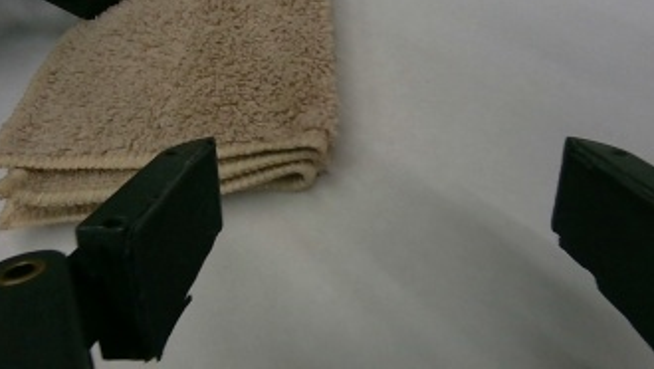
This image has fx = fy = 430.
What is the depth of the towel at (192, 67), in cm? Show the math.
True span ≈ 12.6 cm
Opposite edges: (26, 91), (332, 47)
Apparent span = √((332 − 26)² + (91 − 47)²) = 309 px
Distance = focal length × true span ÷ apparent span = 430 × 12.6 ÷ 309 = 17.5 cm
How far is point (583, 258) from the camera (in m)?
0.09
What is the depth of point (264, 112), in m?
0.15
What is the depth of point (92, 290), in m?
0.06
